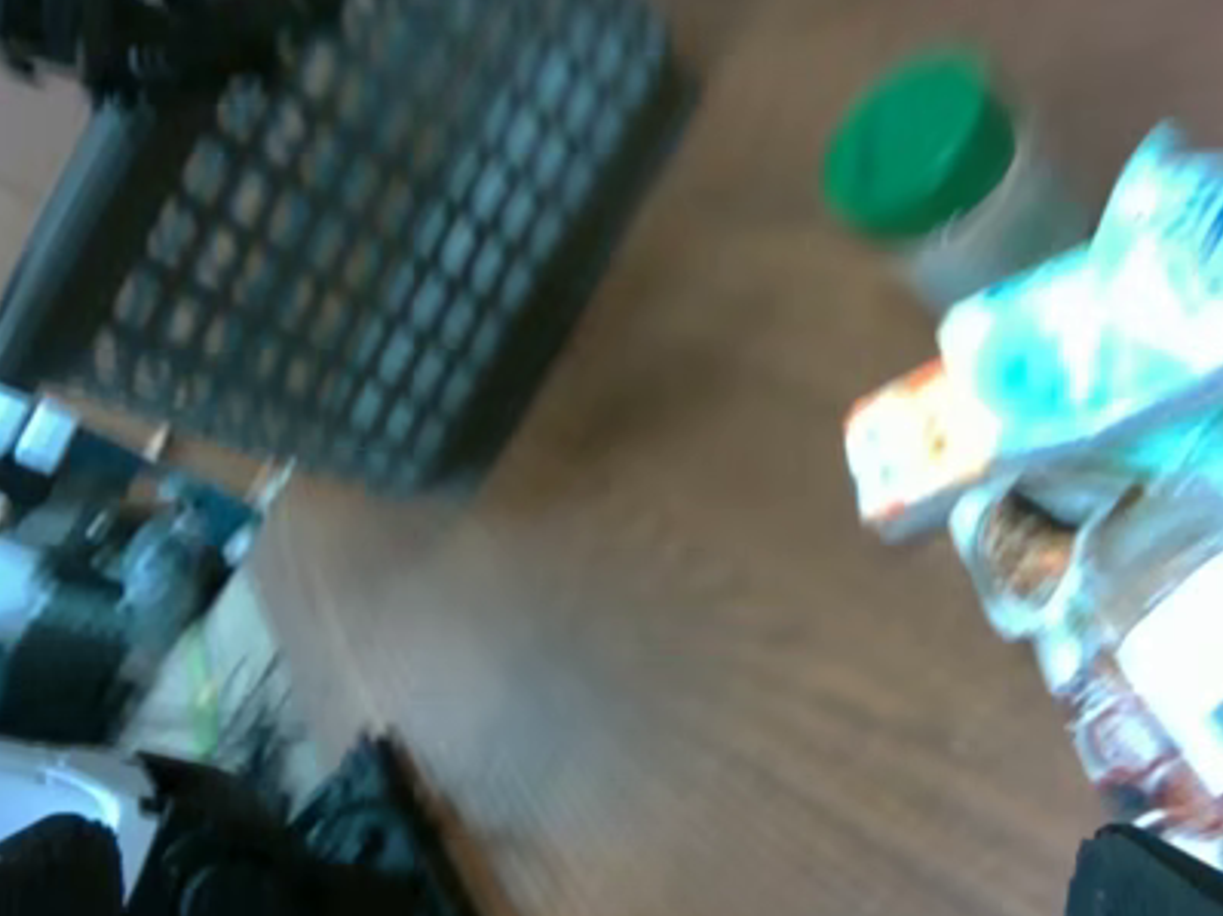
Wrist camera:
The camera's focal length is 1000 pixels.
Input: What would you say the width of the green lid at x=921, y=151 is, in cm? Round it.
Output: Approx. 6 cm
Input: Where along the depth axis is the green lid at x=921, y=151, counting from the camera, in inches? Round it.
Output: Approx. 13 in
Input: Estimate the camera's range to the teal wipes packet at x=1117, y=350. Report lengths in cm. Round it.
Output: Approx. 27 cm
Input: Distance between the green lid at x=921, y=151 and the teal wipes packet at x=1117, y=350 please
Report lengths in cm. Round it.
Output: Approx. 10 cm
